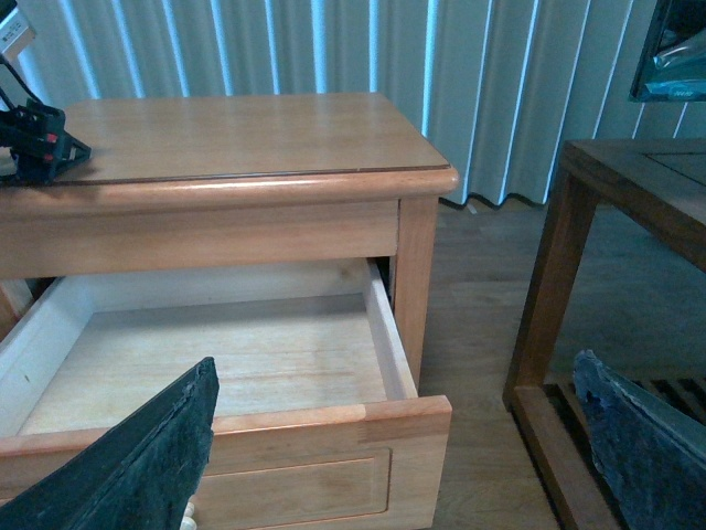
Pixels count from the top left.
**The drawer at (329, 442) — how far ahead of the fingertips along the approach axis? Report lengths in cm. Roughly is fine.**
11 centimeters

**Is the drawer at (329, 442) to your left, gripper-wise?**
yes

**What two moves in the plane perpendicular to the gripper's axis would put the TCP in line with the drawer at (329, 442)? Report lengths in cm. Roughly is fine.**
2 centimeters to the left, 16 centimeters down

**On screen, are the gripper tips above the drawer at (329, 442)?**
yes

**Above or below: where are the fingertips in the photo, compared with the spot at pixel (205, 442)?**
above

